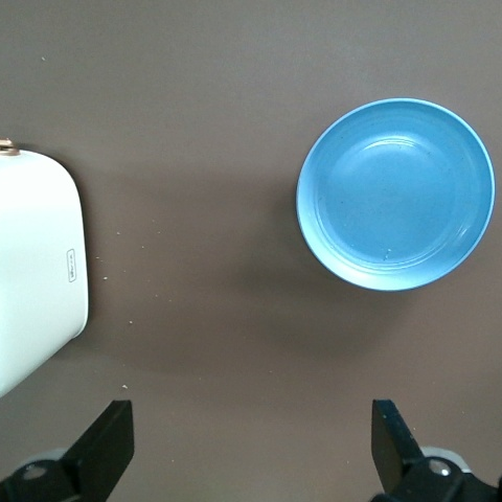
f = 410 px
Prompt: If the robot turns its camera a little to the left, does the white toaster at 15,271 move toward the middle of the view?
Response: yes

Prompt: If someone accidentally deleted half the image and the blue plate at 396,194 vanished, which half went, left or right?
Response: right

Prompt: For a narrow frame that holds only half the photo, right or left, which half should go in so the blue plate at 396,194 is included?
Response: right

